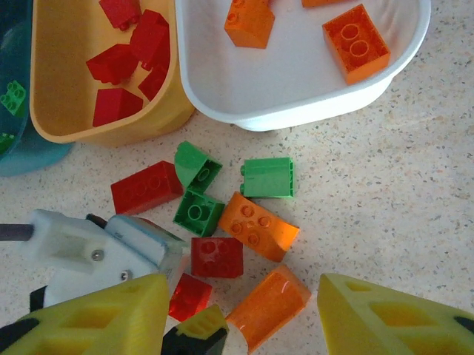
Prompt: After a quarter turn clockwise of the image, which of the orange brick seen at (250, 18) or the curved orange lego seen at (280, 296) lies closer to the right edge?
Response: the orange brick

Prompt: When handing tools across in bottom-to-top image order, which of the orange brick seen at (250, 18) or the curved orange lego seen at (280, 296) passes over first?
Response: the curved orange lego

